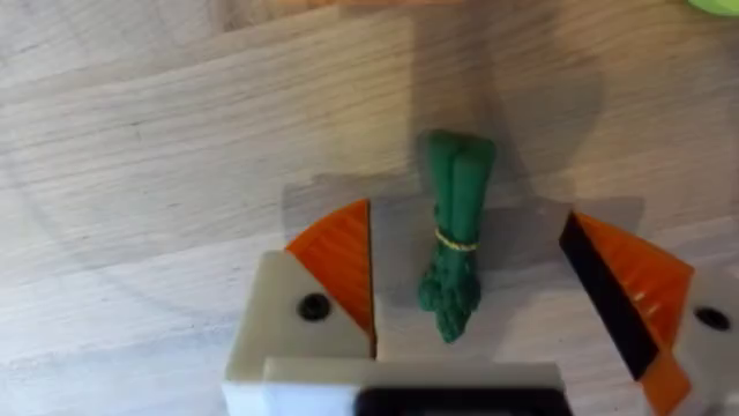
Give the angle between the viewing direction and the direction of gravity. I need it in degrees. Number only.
26
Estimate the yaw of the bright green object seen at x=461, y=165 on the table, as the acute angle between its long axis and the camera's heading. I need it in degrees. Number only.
4
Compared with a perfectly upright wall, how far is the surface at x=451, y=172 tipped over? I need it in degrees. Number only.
44
